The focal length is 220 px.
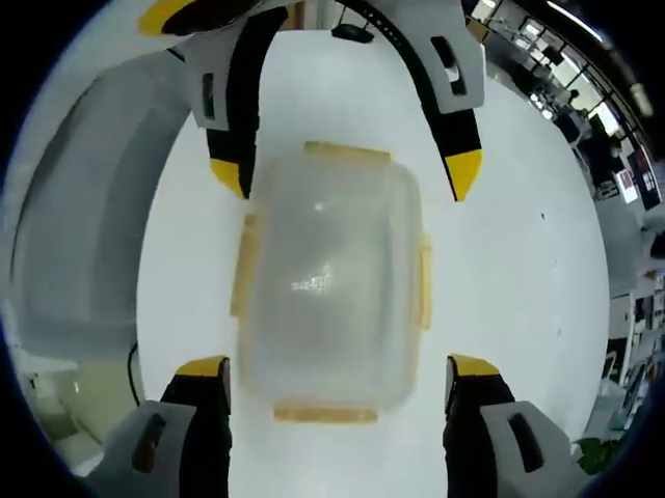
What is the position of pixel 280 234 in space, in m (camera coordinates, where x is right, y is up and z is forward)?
(-0.052, 0.019, 0.199)

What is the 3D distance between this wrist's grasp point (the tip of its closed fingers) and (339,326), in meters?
0.060

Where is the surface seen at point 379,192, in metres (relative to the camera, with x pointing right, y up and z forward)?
(0.046, 0.066, 0.220)

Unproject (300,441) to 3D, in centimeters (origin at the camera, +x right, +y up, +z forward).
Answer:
(-3.4, -18.2, 15.5)

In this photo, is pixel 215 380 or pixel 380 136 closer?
pixel 215 380

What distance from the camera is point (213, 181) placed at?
0.204 m

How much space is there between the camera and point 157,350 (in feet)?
0.510

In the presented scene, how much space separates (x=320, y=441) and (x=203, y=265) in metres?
0.207

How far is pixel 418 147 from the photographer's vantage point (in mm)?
243

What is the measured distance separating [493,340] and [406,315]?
5.05 inches

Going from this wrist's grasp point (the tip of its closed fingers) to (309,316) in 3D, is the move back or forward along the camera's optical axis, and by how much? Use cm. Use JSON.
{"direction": "forward", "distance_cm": 5.7}

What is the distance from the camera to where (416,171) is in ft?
0.765

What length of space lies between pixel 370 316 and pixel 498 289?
0.169m

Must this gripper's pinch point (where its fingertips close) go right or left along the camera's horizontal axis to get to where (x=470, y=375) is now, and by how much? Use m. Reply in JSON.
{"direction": "right", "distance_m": 0.045}

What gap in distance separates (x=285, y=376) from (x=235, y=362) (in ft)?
0.155

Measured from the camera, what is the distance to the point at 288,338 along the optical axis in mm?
179

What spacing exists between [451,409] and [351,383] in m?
0.132

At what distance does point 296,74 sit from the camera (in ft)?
0.854

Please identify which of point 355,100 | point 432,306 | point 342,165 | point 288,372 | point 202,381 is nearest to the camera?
point 202,381

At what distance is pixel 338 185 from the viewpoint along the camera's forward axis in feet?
0.711

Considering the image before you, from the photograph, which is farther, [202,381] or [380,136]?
[380,136]

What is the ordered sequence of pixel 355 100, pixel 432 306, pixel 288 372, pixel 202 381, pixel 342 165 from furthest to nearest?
pixel 355 100, pixel 342 165, pixel 432 306, pixel 288 372, pixel 202 381

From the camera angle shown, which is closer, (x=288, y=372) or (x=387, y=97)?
(x=288, y=372)

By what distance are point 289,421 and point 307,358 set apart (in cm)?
7.0

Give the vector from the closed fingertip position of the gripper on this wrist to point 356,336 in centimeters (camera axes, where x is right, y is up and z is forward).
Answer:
(0.7, -1.7, 5.8)

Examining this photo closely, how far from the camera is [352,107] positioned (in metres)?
0.248

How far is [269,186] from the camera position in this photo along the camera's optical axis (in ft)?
0.684
